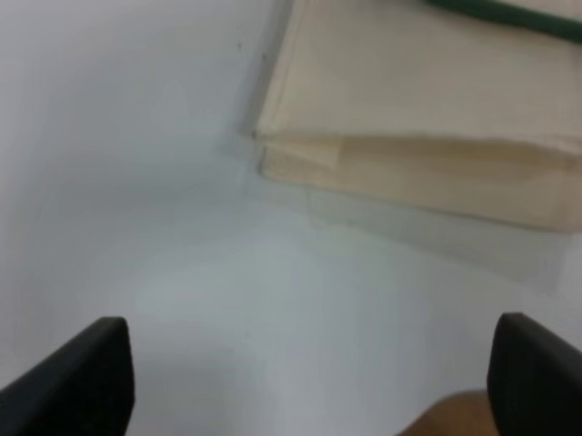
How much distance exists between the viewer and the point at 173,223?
1.321ft

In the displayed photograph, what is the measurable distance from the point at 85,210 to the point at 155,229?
5.6 centimetres

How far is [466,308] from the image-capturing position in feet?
1.19

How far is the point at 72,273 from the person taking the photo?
0.39m

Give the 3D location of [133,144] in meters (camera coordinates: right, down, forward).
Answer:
(-0.124, -0.055, 0.436)

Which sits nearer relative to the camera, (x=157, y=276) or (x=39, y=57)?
(x=157, y=276)

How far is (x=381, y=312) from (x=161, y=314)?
146 mm

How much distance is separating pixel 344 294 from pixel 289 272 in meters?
0.04

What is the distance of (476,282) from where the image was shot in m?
0.37

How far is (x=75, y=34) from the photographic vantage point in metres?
0.49

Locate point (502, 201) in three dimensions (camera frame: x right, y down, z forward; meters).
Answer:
(0.152, -0.010, 0.399)

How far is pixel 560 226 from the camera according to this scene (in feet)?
1.27

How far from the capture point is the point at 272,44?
0.48 m

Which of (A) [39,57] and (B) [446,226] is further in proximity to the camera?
(A) [39,57]

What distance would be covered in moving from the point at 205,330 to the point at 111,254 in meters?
0.09

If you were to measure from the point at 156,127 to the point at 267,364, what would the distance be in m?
0.21

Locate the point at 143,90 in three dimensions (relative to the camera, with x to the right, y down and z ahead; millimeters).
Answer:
(-122, -104, 461)

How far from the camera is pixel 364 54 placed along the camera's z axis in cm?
40.9

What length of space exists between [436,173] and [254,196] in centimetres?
13.5

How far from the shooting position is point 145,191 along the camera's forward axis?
16.40 inches

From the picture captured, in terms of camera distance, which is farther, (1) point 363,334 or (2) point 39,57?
(2) point 39,57
